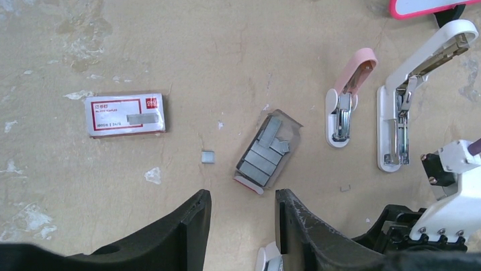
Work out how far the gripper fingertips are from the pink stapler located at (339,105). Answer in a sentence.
Measured at the fingertips, my distance to the pink stapler located at (339,105) is 20.6 cm.
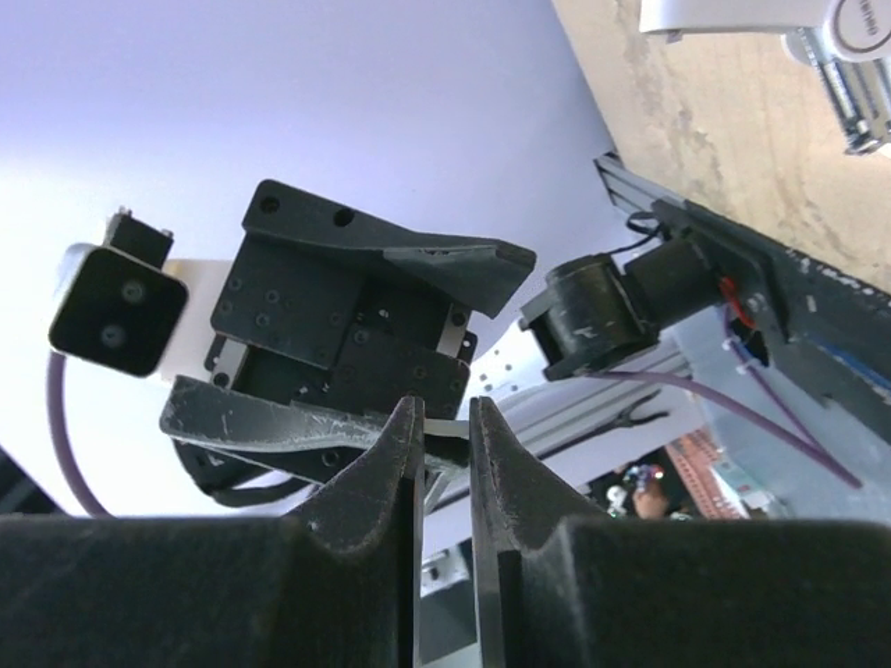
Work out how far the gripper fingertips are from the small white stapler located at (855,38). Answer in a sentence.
Measured at the fingertips, my distance to the small white stapler located at (855,38) is 17.2 cm.
